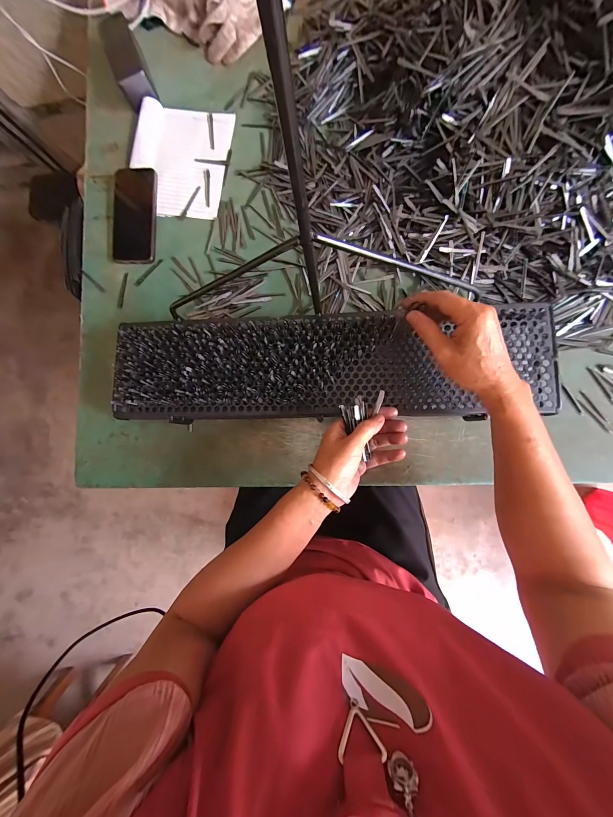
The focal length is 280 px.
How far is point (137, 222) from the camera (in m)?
0.489
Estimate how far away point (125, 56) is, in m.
0.472
